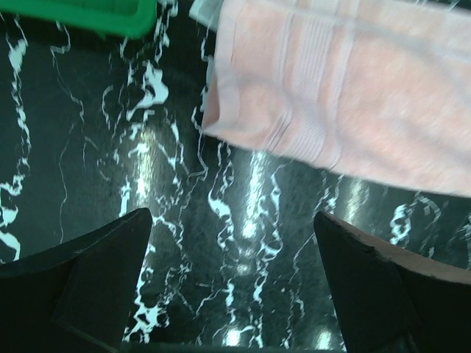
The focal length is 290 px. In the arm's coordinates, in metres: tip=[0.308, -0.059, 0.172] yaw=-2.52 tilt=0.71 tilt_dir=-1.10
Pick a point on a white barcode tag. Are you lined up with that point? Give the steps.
White barcode tag: pixel (204, 11)
Going straight down, the gripper lands at: (215, 172)
Offset right in the picture ~ -0.011 m
Offset up in the picture ~ 0.157 m
Picture right, in the arm's axes = (cos(yaw), sin(yaw)) = (cos(-2.52), sin(-2.52)) = (-0.813, -0.582)
Picture up, in the arm's axes = (-sin(yaw), cos(yaw)) = (0.582, -0.813)
Move = offset right * picture right + offset up * picture up = -0.011 * (-0.813, -0.582) + 0.157 * (0.582, -0.813) = (0.100, -0.121) m
Goal = tip + move = (0.308, -0.059) + (0.100, -0.121) = (0.408, -0.180) m
Distance to move = sqrt(0.100**2 + (-0.121)**2) = 0.157 m
Lined up (within 0.02 m)? 0.157 >= 0.02, so no
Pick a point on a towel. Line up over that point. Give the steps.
Towel: pixel (350, 87)
Going straight down, the gripper lands at: (215, 172)
Offset right in the picture ~ 0.140 m
Offset up in the picture ~ 0.090 m
Picture right, in the arm's axes = (cos(yaw), sin(yaw)) = (cos(-2.52), sin(-2.52)) = (-0.813, -0.582)
Picture up, in the arm's axes = (-sin(yaw), cos(yaw)) = (0.582, -0.813)
Move = offset right * picture right + offset up * picture up = 0.140 * (-0.813, -0.582) + 0.090 * (0.582, -0.813) = (-0.061, -0.155) m
Goal = tip + move = (0.308, -0.059) + (-0.061, -0.155) = (0.247, -0.214) m
Distance to move = sqrt((-0.061)**2 + (-0.155)**2) = 0.167 m
Lined up before moving (within 0.02 m)? 0.167 >= 0.02, so no
